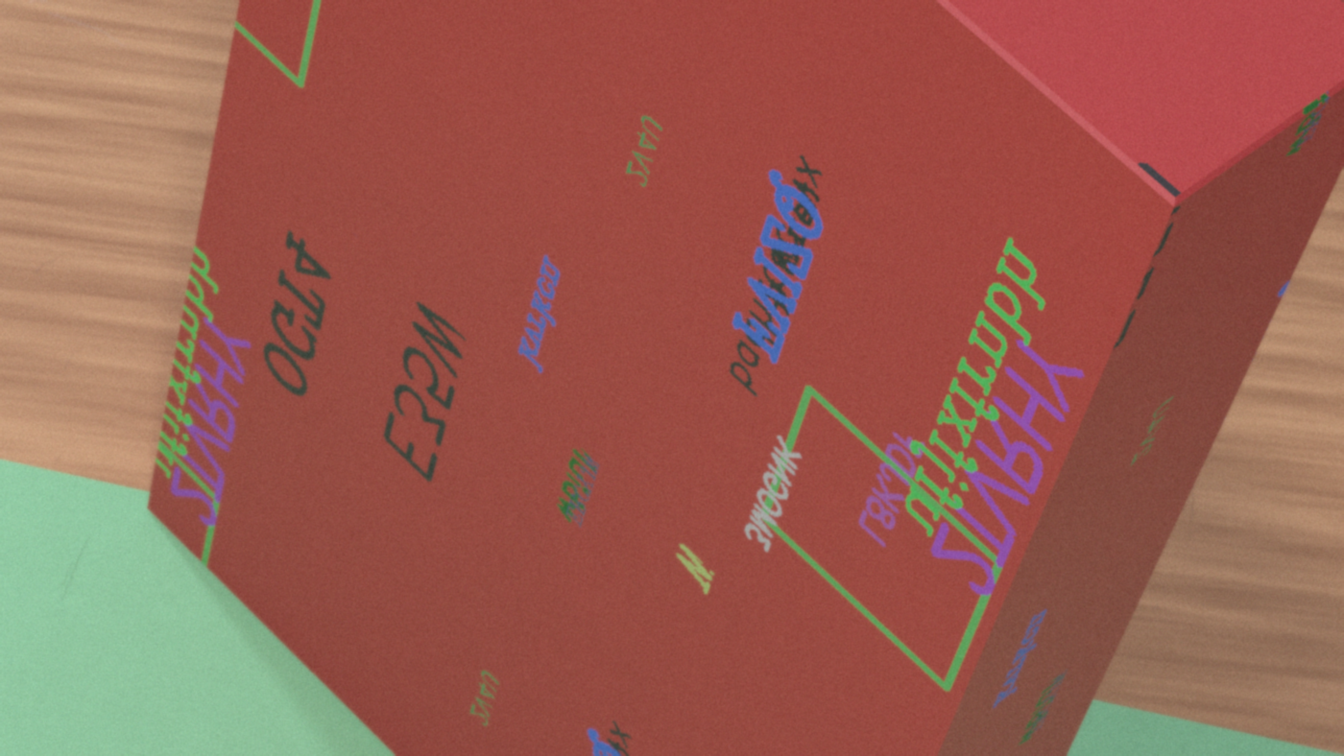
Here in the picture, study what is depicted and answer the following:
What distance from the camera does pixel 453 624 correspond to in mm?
900

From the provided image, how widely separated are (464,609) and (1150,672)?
0.172m

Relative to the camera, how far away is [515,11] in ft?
2.581

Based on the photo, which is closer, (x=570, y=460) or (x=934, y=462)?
(x=934, y=462)

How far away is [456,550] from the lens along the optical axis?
34.86 inches

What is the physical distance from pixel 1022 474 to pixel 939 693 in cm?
6.0

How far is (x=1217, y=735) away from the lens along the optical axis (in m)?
0.985

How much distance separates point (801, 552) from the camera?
803 mm

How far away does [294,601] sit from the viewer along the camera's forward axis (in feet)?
3.086

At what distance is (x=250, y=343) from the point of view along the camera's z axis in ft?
2.965

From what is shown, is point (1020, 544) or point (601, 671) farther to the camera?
point (601, 671)

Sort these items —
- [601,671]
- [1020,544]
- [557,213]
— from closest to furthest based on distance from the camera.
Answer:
[1020,544]
[557,213]
[601,671]

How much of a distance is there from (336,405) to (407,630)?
5.0 centimetres

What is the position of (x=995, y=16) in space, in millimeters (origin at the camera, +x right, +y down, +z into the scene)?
(48, -54, 706)

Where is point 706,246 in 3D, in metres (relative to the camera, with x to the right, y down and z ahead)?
(0.006, -0.022, 0.780)

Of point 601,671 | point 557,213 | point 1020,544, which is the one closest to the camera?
point 1020,544

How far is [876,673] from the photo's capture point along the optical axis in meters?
0.805

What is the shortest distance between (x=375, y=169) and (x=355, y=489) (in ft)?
0.276

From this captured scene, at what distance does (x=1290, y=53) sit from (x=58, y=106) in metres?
0.390

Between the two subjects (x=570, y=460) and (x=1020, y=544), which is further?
(x=570, y=460)

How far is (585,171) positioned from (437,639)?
14.4 centimetres

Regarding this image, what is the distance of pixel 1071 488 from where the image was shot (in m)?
0.752

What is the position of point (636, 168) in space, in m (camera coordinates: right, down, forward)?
(-0.006, -0.035, 0.783)
